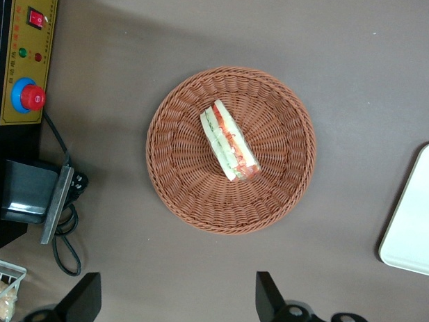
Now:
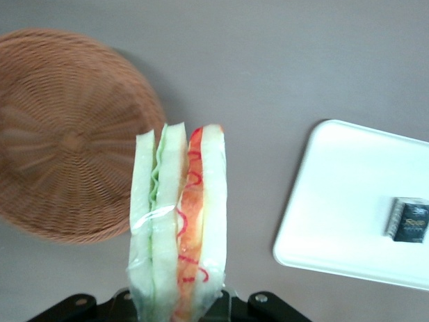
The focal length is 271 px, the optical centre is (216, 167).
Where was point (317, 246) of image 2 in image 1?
[417, 251]
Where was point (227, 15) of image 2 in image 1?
[358, 59]
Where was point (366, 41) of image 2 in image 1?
out of view
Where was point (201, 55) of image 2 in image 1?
[336, 88]
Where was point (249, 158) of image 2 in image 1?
[364, 171]
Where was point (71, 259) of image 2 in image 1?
[205, 251]
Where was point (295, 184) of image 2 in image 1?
[402, 195]
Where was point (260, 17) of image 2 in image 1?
[384, 61]
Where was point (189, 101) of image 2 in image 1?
[321, 123]
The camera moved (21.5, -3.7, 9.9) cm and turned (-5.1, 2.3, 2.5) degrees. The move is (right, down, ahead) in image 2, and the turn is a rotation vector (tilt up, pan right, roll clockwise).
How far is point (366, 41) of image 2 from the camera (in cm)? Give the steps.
Match in image 1: out of view, so can't triangulate
Depth by eye ≈ 39.2 cm
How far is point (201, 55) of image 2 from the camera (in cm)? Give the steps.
Match in image 1: (336, 88)
Lens distortion: small
With the camera's turn undone = (336, 88) rotated by (5.1, -2.3, -2.5) degrees = (323, 58)
Parallax in x = 323 - 201 = 122 px
Pixels from centre = 323 - 216 = 107 px
Depth = (focal length × move right - pixels from centre × move ahead) / parallax = (271 × 21.5 - 107 × 9.9) / 122 = (5826.5 - 1059.3) / 122 = 4767.2 / 122 = 39.1 cm
